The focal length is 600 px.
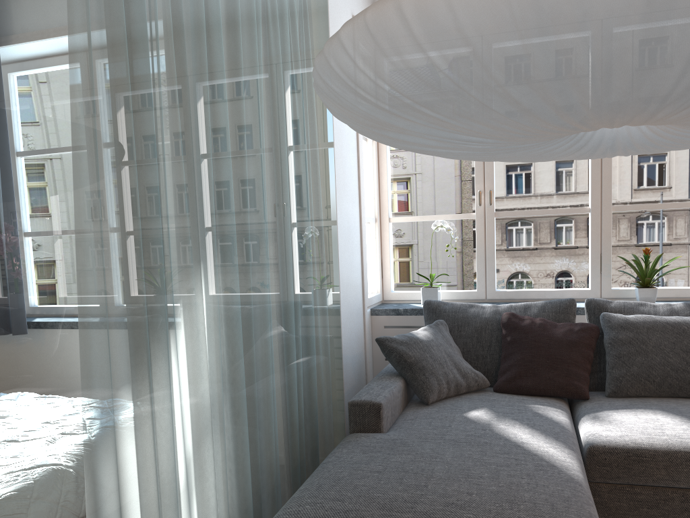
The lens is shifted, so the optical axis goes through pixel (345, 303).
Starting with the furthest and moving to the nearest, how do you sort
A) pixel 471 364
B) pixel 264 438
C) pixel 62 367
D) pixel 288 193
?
pixel 471 364
pixel 288 193
pixel 264 438
pixel 62 367

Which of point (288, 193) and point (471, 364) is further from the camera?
point (471, 364)

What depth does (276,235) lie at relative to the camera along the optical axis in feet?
7.76

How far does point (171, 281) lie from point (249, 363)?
556mm

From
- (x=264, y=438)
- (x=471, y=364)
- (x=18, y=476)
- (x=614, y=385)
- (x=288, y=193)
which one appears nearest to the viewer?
(x=18, y=476)

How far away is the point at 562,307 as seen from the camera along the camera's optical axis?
318 cm

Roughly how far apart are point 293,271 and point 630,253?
55.9m

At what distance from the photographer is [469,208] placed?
5883 centimetres

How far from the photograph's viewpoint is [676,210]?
4988cm

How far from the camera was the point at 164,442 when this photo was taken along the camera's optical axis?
1.62 metres

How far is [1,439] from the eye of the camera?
3.67 feet

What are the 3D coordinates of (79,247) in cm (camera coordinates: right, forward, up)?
(-59, 132, 12)

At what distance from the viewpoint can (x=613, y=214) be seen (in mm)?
52868

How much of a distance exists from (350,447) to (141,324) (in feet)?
3.58

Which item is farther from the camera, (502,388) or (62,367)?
(502,388)

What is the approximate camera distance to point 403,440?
237 cm

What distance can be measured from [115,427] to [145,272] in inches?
15.6

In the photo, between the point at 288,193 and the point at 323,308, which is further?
the point at 323,308

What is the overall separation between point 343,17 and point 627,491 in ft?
8.91

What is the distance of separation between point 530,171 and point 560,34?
59569 millimetres

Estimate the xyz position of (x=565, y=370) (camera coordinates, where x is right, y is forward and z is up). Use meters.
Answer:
(1.08, 2.93, -0.33)

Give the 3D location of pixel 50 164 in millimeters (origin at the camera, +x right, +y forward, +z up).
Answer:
(-614, 1242, 289)

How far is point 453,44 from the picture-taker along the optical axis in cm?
98
